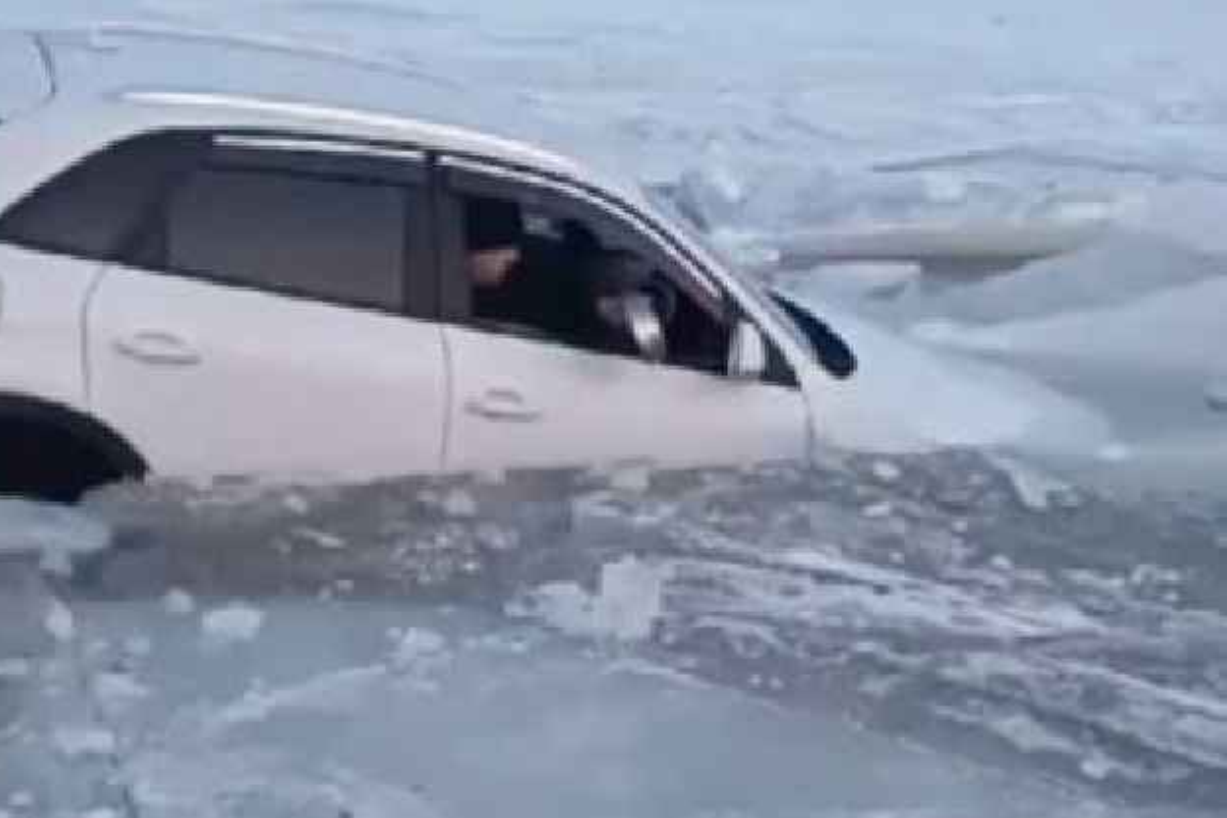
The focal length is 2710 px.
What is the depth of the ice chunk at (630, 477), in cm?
704.7
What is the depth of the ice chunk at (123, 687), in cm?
576.2
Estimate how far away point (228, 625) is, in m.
6.16
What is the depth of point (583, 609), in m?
6.47
